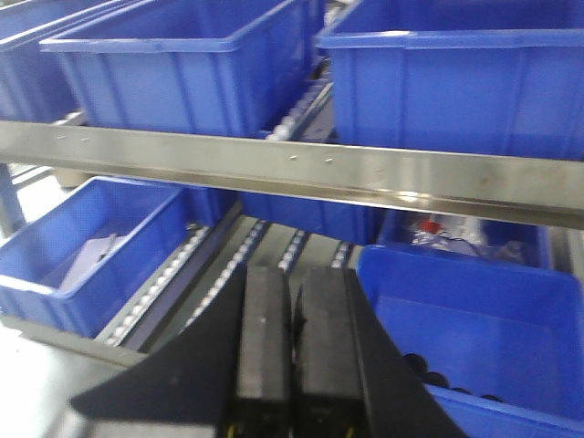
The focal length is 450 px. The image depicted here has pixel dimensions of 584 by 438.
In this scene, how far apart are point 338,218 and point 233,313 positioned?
3.904 feet

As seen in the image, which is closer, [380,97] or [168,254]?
[380,97]

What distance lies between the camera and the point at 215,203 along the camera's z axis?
1408 mm

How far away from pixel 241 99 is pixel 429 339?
68.4 centimetres

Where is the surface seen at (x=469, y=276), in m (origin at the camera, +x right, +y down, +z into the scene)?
(0.368, 0.151, 0.889)

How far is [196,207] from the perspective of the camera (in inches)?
55.68

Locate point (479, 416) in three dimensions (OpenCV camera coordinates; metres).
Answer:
(0.318, 0.350, 0.729)

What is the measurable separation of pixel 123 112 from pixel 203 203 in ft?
2.035

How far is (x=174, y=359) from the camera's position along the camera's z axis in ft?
0.246

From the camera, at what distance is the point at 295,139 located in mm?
813

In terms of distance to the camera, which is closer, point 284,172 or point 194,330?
point 194,330

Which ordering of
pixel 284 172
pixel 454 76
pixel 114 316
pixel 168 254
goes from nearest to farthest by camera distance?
pixel 454 76
pixel 284 172
pixel 114 316
pixel 168 254

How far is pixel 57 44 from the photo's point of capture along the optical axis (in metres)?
0.727

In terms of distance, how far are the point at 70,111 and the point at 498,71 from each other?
826 mm

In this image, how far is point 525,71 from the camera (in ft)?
1.756

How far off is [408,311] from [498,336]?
0.195 metres

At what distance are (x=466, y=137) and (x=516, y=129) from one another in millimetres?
59

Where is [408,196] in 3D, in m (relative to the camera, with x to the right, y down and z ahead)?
(0.176, -0.003, 0.627)

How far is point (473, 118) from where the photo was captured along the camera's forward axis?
1.914 feet

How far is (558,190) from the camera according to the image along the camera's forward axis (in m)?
0.557

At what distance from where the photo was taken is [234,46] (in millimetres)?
653

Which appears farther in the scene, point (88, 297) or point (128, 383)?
point (88, 297)

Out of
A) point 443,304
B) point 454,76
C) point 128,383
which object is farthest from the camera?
point 443,304
